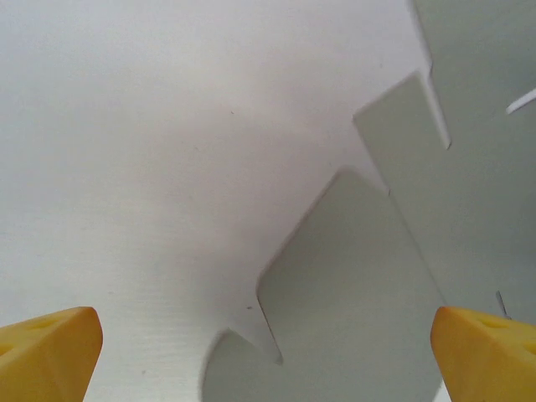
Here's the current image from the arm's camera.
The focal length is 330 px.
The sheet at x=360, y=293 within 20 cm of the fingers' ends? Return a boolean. True
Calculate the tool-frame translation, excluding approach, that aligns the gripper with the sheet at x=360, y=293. 6.8 cm to the right, 10.0 cm down
